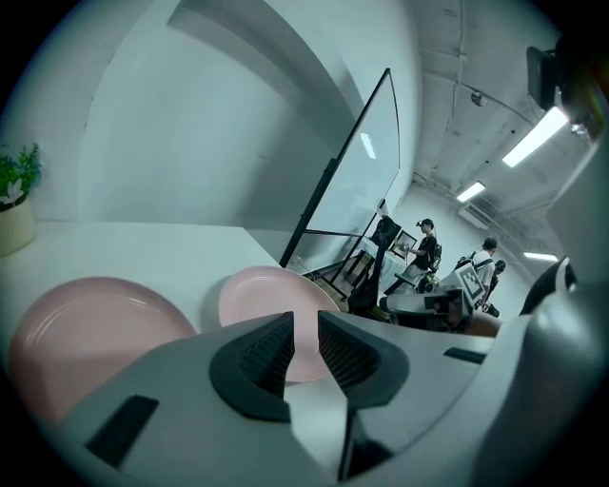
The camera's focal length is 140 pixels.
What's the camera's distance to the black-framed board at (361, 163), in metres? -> Looks like 0.675 m.
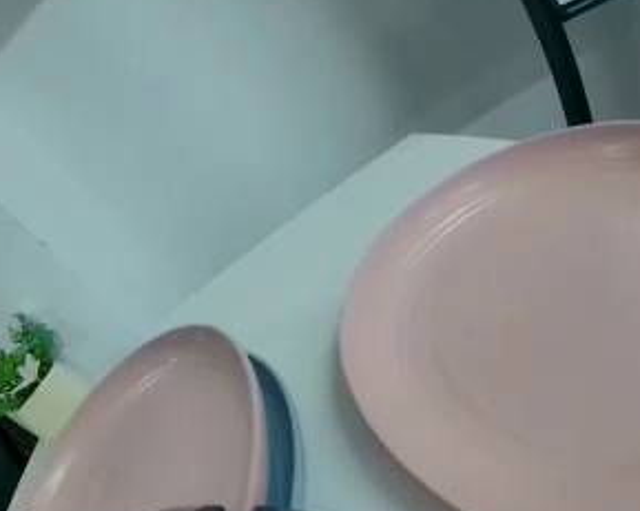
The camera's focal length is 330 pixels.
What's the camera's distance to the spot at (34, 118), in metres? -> Looks like 0.492 m.
